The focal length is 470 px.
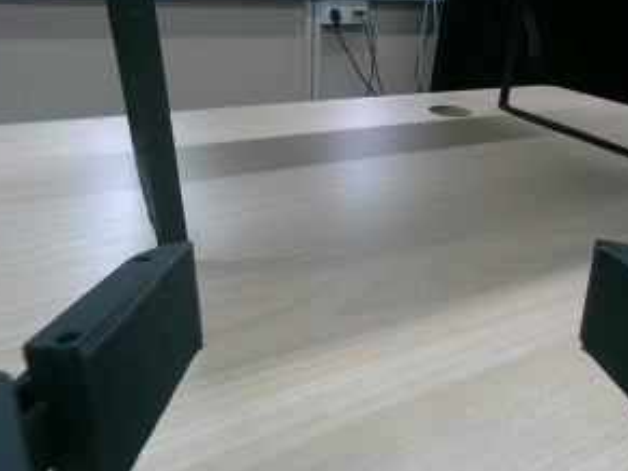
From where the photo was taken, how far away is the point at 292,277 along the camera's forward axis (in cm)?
22.6

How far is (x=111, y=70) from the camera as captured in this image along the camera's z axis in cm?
138.5

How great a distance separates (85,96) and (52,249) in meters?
1.32

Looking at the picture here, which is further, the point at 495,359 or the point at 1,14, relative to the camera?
the point at 1,14

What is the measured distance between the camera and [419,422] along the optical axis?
0.15m

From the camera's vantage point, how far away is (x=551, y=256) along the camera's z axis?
0.25 metres

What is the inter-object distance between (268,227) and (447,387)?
14.0cm

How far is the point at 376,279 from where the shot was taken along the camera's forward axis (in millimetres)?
225

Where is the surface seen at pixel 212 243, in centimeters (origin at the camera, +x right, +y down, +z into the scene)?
(-5.3, 0.4, 25.4)

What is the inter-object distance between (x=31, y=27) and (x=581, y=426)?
5.007ft

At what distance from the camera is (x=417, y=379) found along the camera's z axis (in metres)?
0.17

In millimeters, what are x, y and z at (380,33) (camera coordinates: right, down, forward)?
(249, -744, 1702)

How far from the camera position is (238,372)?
0.17 m

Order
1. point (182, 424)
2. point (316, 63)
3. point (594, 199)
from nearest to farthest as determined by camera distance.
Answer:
point (182, 424) < point (594, 199) < point (316, 63)

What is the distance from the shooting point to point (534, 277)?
0.23 meters

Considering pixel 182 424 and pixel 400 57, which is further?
pixel 400 57

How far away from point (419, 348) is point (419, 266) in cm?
6.1
